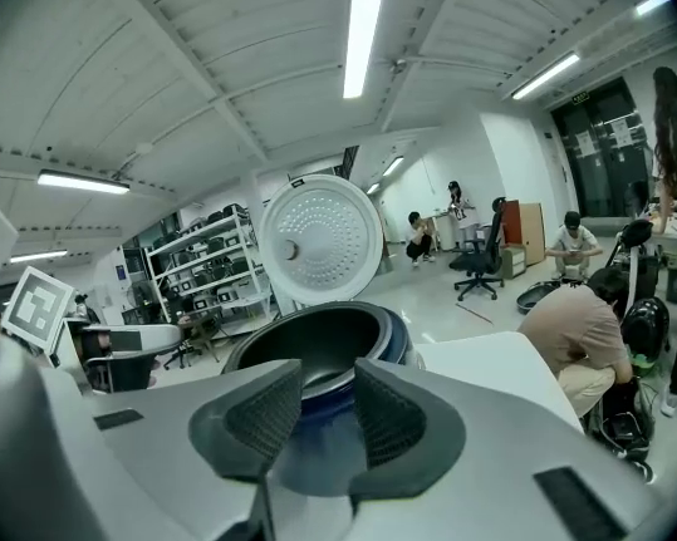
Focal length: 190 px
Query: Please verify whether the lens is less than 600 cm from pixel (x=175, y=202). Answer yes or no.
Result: yes
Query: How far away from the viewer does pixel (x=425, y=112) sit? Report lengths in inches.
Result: It's roughly 100.1 in from the lens.
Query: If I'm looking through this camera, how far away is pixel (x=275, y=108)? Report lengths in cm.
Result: The depth is 181.4 cm.
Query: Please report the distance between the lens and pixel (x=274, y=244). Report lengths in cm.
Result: Maybe 40.4 cm.
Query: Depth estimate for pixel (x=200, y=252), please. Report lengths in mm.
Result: I'd say 2724 mm.
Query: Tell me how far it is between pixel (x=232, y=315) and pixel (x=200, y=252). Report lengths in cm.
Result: It's about 130.3 cm.
